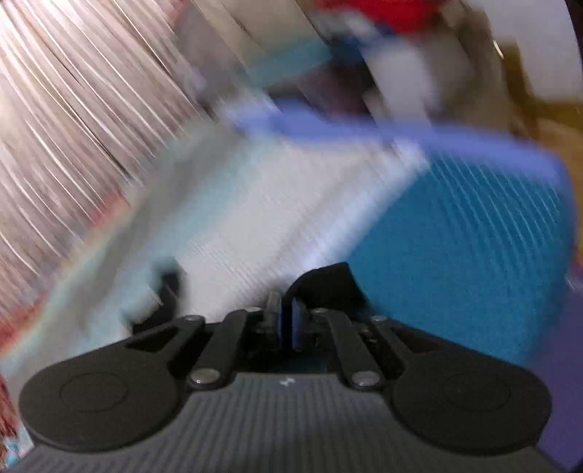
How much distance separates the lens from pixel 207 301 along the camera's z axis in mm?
292

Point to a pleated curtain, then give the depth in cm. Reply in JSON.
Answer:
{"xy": [73, 109], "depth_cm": 84.0}

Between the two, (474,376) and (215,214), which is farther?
(215,214)

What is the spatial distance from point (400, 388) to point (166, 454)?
49 mm

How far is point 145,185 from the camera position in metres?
0.618

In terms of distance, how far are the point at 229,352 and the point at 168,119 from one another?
4.154 feet

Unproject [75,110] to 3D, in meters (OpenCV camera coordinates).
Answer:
(-0.933, -0.553, 0.849)

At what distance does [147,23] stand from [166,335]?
4.417 ft

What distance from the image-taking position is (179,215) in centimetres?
50.9

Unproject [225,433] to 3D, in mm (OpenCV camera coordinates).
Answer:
(-11, 36, 39)

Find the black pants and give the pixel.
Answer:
[324,284]

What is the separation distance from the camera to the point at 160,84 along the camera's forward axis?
0.989 meters

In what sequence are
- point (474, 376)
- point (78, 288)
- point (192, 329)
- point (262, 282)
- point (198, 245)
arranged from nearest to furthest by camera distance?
point (474, 376)
point (192, 329)
point (262, 282)
point (198, 245)
point (78, 288)

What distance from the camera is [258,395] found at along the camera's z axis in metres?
0.050

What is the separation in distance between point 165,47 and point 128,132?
42.2cm

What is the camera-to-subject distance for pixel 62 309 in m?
0.559

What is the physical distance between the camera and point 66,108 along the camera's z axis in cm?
82.0

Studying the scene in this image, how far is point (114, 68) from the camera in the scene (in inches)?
33.72

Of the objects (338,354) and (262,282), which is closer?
(338,354)
